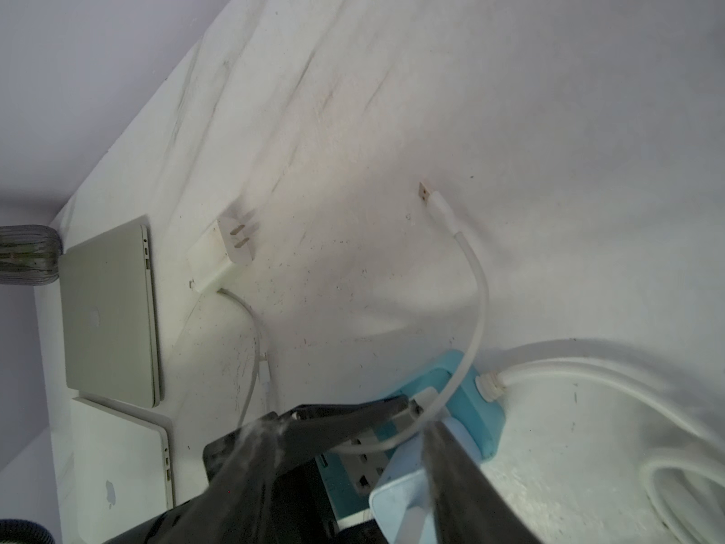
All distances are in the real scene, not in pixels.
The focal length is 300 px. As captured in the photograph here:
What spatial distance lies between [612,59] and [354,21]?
164 millimetres

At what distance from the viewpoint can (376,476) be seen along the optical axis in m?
0.171

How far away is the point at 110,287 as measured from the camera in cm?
40.7

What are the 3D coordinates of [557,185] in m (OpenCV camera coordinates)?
(0.102, -0.043, 0.166)

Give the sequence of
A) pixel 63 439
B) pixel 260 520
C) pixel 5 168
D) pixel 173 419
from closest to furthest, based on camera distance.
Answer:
pixel 260 520
pixel 173 419
pixel 5 168
pixel 63 439

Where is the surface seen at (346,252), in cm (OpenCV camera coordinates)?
(-1.2, -1.4, 23.1)

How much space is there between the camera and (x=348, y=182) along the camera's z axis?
229mm

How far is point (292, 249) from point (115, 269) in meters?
0.313

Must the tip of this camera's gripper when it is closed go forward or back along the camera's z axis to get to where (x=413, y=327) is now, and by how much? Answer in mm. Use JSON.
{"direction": "forward", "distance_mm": 111}

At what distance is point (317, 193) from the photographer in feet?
0.798

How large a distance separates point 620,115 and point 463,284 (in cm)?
10.7

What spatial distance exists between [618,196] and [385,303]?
0.447ft

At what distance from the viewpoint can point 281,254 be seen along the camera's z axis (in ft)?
0.867

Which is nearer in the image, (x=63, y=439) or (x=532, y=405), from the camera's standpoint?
(x=532, y=405)

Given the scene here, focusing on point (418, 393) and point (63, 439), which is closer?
point (418, 393)

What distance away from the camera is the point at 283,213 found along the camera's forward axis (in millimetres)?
261

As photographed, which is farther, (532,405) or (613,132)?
(532,405)

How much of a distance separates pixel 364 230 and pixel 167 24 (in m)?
0.314

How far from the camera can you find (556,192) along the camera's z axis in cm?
16.6

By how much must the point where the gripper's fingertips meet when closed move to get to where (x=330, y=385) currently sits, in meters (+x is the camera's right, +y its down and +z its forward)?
(-0.021, 0.035, 0.146)

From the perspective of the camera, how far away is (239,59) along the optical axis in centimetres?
28.4

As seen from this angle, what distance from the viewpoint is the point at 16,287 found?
2.052ft

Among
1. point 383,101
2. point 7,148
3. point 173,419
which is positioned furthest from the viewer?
point 7,148

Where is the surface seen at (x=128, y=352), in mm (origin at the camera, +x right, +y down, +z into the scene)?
(-310, 98, 387)

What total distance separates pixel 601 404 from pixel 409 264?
12.0 cm

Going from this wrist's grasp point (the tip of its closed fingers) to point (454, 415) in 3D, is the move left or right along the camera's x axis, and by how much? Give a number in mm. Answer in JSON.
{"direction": "right", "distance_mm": 54}

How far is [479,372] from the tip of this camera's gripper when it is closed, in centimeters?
11.7
